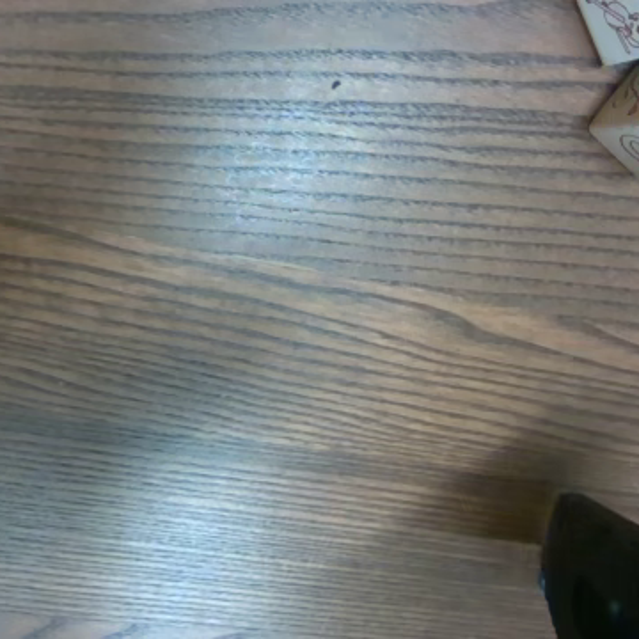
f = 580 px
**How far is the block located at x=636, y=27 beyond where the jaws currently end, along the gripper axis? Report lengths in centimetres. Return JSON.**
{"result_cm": 14.1}

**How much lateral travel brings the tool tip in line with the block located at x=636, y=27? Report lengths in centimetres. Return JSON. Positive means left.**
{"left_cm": -13.3}

